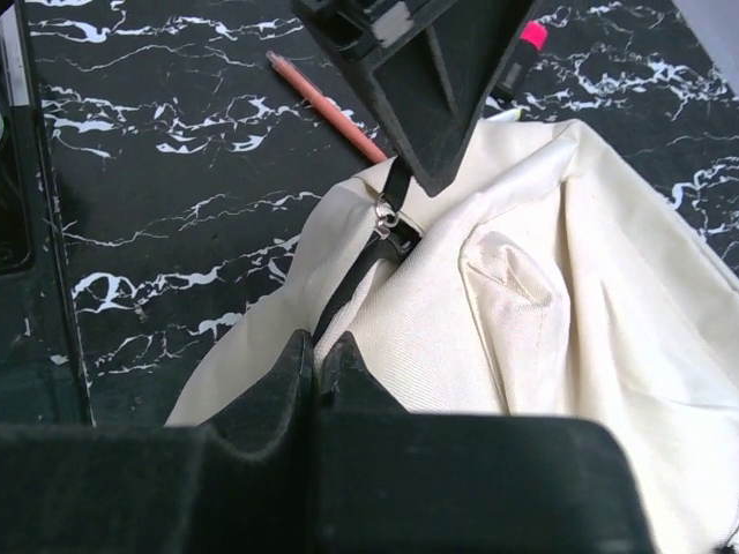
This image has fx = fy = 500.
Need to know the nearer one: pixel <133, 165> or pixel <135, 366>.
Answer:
pixel <135, 366>
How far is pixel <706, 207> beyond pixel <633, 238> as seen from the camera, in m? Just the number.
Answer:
0.159
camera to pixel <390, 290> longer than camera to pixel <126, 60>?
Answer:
Nope
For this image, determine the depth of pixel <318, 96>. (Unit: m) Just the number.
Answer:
0.405
